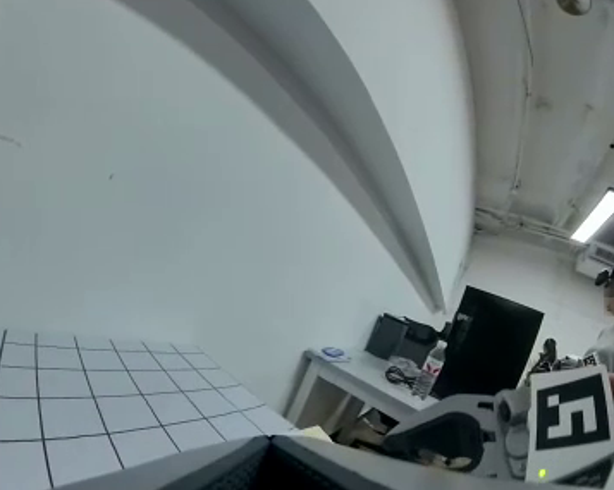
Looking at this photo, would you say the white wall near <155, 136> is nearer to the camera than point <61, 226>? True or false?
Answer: false
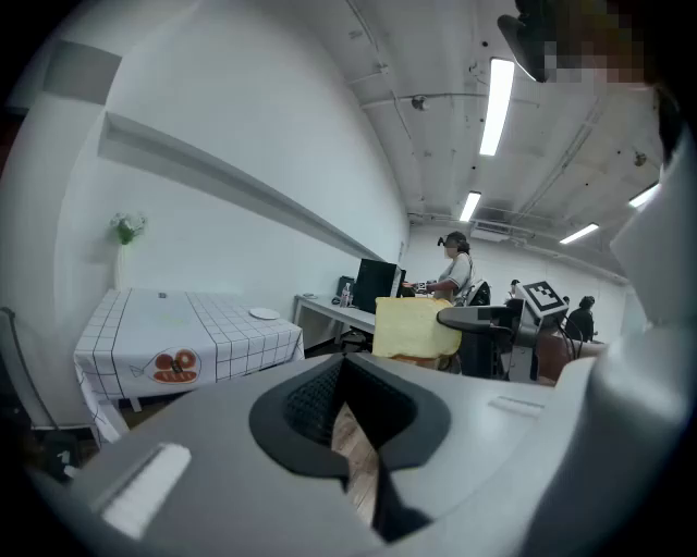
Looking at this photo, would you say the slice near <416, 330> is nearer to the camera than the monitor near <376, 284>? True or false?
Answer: true
